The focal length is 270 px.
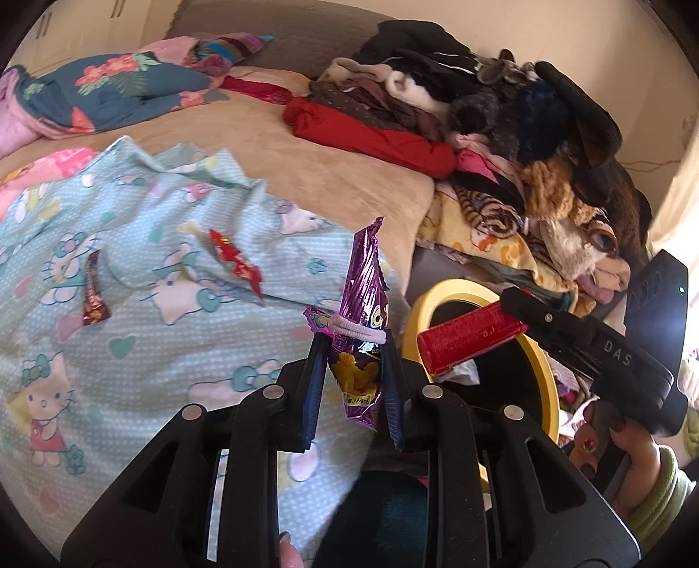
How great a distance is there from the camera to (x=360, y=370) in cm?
10.0

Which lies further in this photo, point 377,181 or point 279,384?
point 377,181

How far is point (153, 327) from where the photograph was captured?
190 millimetres

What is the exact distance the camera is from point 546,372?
30.2 centimetres

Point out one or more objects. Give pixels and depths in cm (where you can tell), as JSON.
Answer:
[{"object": "canister", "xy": [470, 339], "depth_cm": 16.9}, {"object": "red wrapper", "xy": [234, 260], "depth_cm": 24.8}, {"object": "purple snack bag", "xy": [361, 315], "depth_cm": 10.3}, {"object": "brown wrapper", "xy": [93, 293]}, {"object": "blue Hello Kitty blanket", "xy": [131, 350], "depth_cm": 16.8}]

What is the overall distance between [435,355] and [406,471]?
151 mm

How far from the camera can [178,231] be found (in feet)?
0.826

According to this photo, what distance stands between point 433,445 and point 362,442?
0.179 m

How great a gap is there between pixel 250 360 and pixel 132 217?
0.704ft

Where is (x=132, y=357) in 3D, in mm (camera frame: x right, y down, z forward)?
(-184, 67, 165)

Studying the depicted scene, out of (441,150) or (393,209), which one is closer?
(393,209)

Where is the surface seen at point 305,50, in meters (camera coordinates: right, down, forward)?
(-0.232, -1.192, 1.015)

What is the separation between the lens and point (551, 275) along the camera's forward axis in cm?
74.3

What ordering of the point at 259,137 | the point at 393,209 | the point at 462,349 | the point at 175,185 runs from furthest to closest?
1. the point at 259,137
2. the point at 393,209
3. the point at 175,185
4. the point at 462,349

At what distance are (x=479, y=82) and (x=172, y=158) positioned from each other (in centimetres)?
94.8

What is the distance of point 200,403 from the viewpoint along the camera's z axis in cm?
16.5

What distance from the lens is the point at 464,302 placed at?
1.114 ft

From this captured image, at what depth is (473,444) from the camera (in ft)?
0.179
